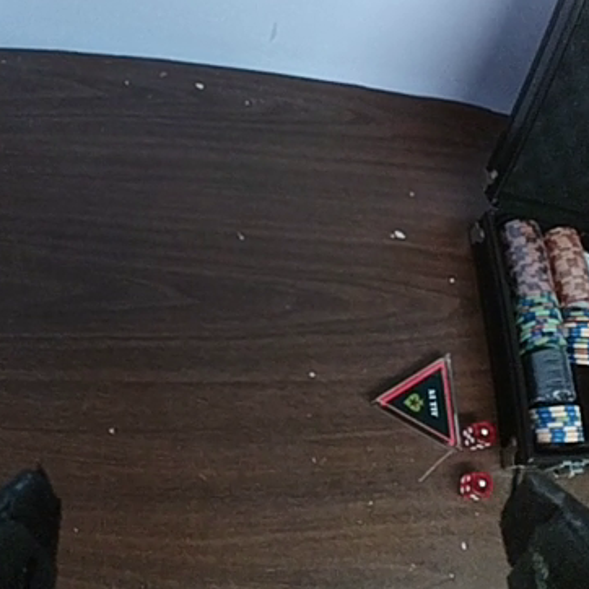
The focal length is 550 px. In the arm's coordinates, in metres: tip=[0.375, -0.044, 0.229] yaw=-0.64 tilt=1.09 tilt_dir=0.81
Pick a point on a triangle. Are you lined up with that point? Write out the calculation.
Triangle: pixel (422, 399)
Where the gripper would land if lowered vertically: (190, 557)
Error right in the picture ≈ 0.146 m
Error up in the picture ≈ 0.106 m
Picture right, in the arm's axes = (cos(yaw), sin(yaw)) = (cos(-0.64), sin(-0.64)) = (0.802, -0.597)
Picture up, in the arm's axes = (-sin(yaw), cos(yaw)) = (0.597, 0.802)
Move = error right · picture right + error up · picture up = 0.146 · (0.802, -0.597) + 0.106 · (0.597, 0.802) = (0.180, -0.002) m
Goal = tip + move = (0.375, -0.044) + (0.180, -0.002) = (0.555, -0.046) m
Distance to move = √(0.180² + (-0.002)²) = 0.180 m
Lined up (within 0.02 m)? 0.180 ≥ 0.02, so no
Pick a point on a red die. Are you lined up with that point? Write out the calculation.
Red die: pixel (477, 484)
Where the gripper would land if lowered vertically: (190, 557)
Error right in the picture ≈ 0.177 m
Error up in the picture ≈ 0.045 m
Picture right, in the arm's axes = (cos(yaw), sin(yaw)) = (cos(-0.64), sin(-0.64)) = (0.802, -0.597)
Picture up, in the arm's axes = (-sin(yaw), cos(yaw)) = (0.597, 0.802)
Move = error right · picture right + error up · picture up = 0.177 · (0.802, -0.597) + 0.045 · (0.597, 0.802) = (0.169, -0.070) m
Goal = tip + move = (0.375, -0.044) + (0.169, -0.070) = (0.544, -0.114) m
Distance to move = √(0.169² + (-0.070)²) = 0.183 m
Lined up (within 0.02 m)? 0.183 ≥ 0.02, so no
